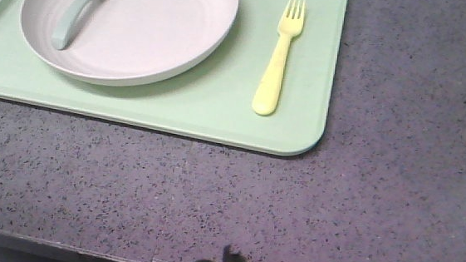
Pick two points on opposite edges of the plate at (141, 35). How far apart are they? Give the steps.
Actual size ≈ 19.6 cm
Edges: (24, 37), (224, 37)
Size in pixels = 224 - 24 = 200 px
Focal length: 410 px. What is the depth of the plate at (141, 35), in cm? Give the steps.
Depth = focal length * actual size / size in pixels = 410 * 19.6 / 200 = 40.2 cm
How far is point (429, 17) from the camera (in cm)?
44.1
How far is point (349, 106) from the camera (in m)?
0.382
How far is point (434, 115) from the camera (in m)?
0.373
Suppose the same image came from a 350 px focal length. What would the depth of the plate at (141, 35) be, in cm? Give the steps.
Depth = focal length * actual size / size in pixels = 350 * 19.6 / 200 = 34.3 cm
